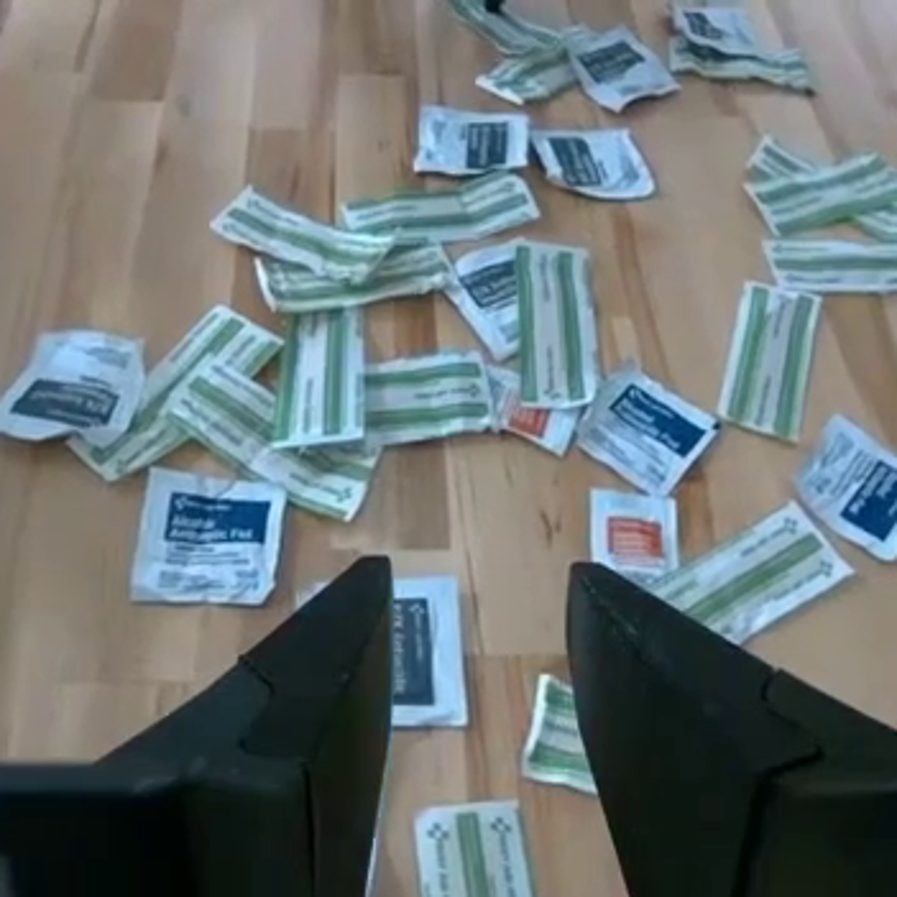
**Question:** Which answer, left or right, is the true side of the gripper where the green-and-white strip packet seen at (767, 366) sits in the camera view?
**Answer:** right

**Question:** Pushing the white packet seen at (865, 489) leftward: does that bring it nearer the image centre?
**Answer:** yes

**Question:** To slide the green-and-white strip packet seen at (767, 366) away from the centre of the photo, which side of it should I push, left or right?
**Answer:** left

